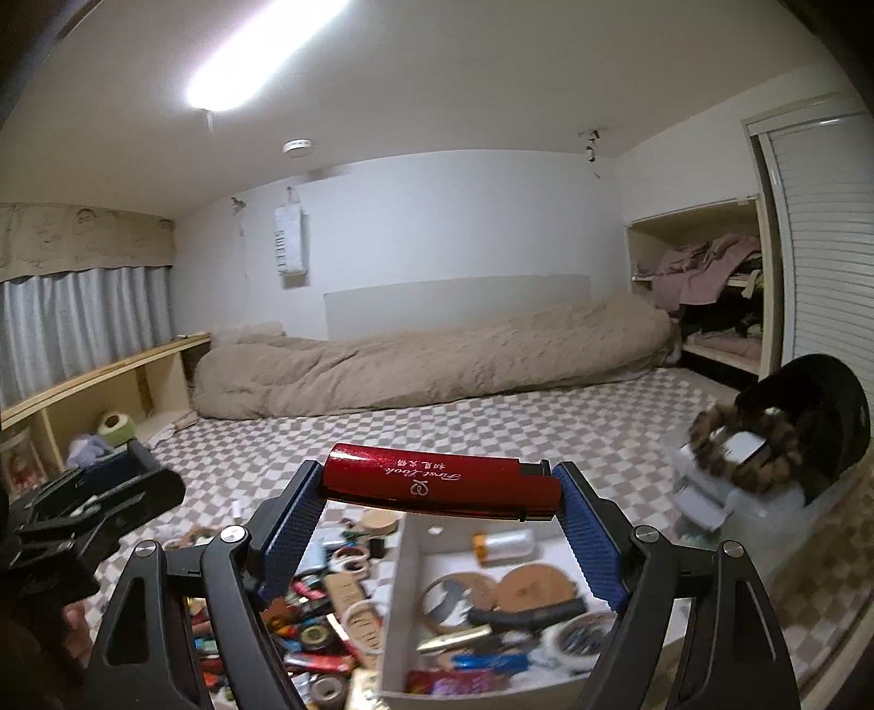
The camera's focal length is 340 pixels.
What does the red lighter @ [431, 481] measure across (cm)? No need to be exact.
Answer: 2 cm
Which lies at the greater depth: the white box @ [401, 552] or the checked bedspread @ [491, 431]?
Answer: The checked bedspread
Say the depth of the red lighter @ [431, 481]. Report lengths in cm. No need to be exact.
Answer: 10 cm
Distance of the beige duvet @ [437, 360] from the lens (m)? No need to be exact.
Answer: 1.11 m
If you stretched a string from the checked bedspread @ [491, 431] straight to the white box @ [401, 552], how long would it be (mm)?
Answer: 542 mm
